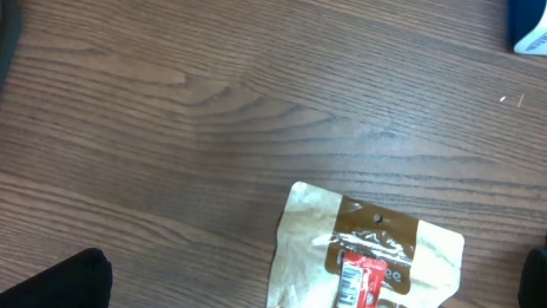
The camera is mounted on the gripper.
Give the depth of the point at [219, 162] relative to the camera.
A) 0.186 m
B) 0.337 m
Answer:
B)
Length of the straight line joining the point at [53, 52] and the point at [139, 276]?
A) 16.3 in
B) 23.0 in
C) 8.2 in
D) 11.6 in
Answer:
C)
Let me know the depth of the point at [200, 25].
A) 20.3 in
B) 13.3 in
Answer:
B)
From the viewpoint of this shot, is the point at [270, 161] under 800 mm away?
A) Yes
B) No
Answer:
A)
